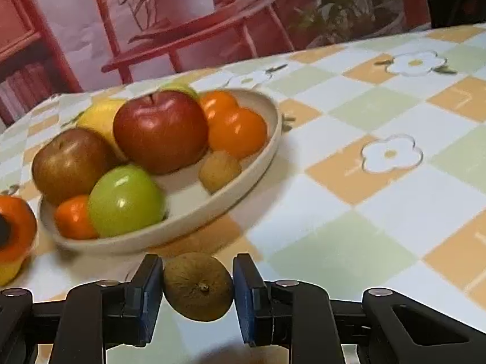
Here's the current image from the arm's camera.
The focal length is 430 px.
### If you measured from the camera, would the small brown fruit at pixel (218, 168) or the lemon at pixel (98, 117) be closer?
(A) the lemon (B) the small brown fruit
(B) the small brown fruit

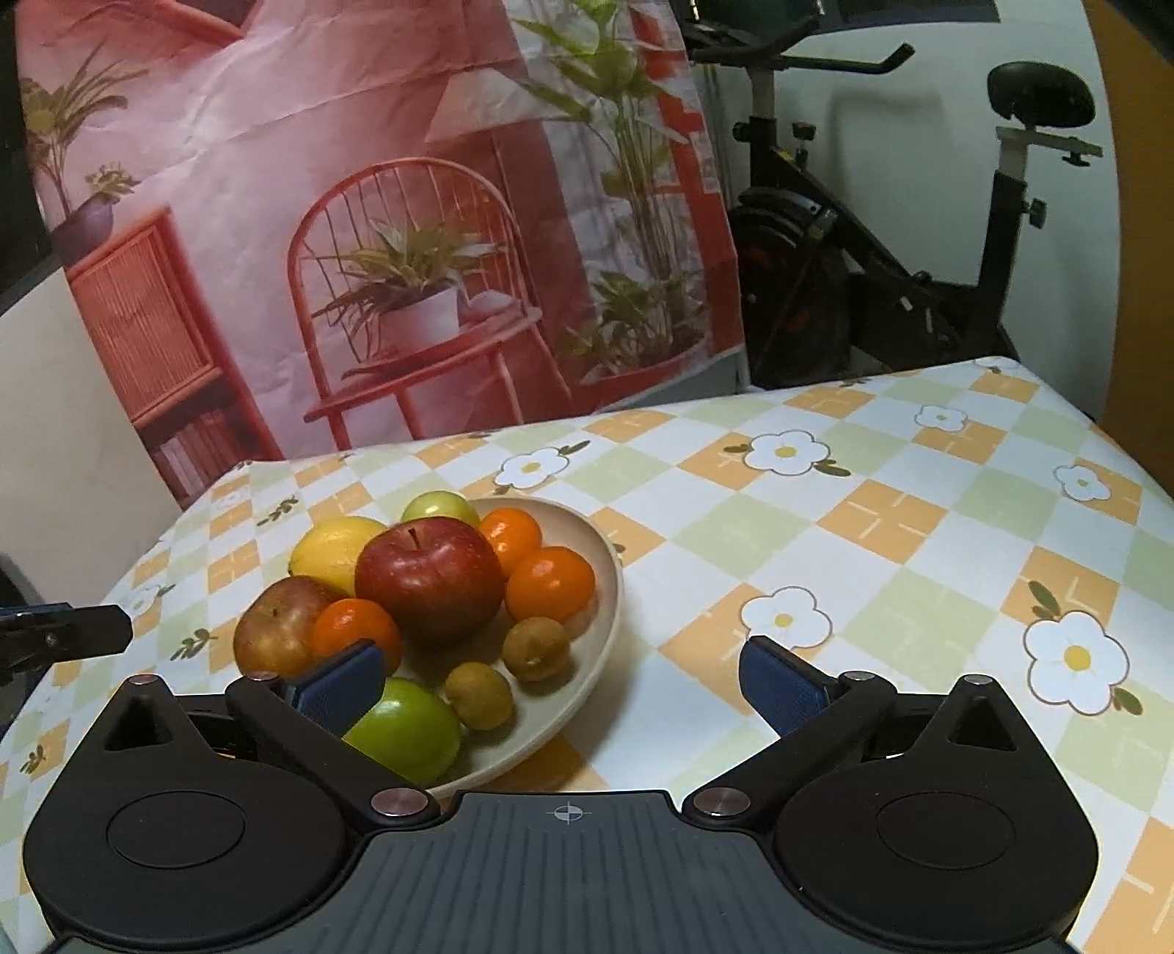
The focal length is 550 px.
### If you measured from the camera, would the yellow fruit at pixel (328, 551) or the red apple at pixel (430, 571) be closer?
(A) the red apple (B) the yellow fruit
(A) the red apple

